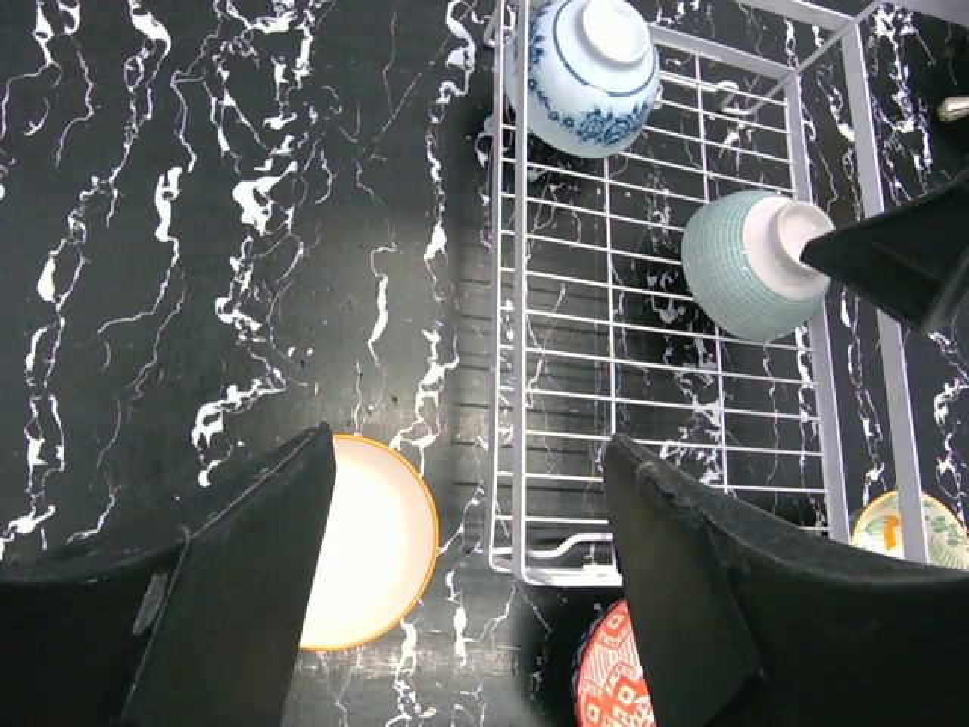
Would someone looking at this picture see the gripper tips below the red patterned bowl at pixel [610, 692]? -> No
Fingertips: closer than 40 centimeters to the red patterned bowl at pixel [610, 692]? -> Yes
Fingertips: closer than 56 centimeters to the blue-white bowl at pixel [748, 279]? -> Yes
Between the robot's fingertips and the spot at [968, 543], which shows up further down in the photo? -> The spot at [968, 543]
